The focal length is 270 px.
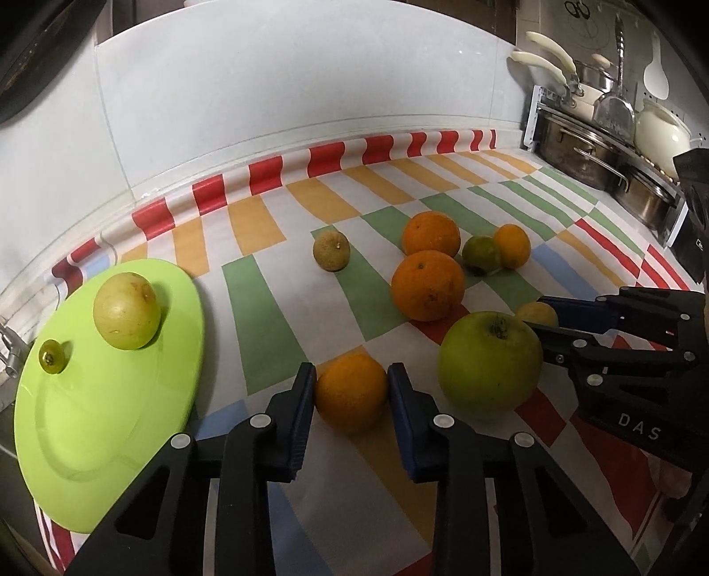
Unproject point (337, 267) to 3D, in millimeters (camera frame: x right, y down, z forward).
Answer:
(-9, -23, 182)

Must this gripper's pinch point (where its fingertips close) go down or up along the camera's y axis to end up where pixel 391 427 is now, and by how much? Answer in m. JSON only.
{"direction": "down", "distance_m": 0.024}

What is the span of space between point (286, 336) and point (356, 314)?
0.142 feet

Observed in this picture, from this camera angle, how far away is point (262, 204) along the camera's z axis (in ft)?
0.853

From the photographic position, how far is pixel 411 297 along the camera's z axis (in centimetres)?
14.0

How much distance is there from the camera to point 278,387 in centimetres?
13.1

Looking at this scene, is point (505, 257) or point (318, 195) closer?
point (505, 257)

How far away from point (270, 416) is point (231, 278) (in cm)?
13.6

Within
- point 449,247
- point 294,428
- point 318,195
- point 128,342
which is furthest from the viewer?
point 318,195

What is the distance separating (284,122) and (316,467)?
1.057 feet

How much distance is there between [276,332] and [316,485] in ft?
0.290

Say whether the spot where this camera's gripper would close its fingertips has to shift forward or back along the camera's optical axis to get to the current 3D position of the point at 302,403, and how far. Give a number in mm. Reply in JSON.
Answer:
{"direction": "back", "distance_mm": 41}

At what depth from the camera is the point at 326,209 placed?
0.246 metres

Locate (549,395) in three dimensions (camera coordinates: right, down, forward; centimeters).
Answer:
(11.3, 5.3, 11.8)

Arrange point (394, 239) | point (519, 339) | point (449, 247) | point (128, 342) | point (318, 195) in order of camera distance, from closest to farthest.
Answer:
point (519, 339)
point (128, 342)
point (449, 247)
point (394, 239)
point (318, 195)

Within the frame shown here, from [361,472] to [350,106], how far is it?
36.3cm

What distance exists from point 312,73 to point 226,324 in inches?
11.11

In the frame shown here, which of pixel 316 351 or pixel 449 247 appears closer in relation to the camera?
pixel 316 351

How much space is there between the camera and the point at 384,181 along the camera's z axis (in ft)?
0.936

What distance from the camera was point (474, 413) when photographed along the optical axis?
0.328 feet

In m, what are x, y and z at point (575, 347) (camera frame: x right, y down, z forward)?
(0.100, 0.021, 0.090)

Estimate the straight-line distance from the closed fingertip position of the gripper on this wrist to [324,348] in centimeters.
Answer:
2.3

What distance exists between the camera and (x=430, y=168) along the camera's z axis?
12.57 inches

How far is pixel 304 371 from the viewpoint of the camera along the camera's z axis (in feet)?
0.357

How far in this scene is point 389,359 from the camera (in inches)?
5.55

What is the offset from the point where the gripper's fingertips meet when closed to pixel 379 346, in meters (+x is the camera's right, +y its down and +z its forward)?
(0.016, -0.010, 0.016)

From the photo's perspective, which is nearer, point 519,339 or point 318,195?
point 519,339
